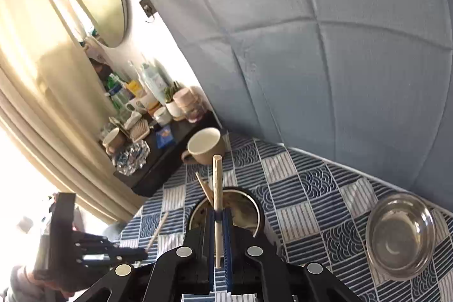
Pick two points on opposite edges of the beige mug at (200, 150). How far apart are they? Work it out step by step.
True size ≈ 13.1 cm
Edge pixels: (185, 163), (220, 135)
Apparent size = √((220 - 185)² + (163 - 135)²) = 45 px
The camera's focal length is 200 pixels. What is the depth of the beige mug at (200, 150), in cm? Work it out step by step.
Depth = focal length × true size / apparent size = 200 × 13.1 / 45 = 58.2 cm
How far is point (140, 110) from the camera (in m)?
0.817
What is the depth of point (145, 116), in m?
0.791
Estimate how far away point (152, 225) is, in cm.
50.1
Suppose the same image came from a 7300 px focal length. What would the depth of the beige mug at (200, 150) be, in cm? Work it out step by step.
Depth = focal length × true size / apparent size = 7300 × 13.1 / 45 = 2125.1 cm
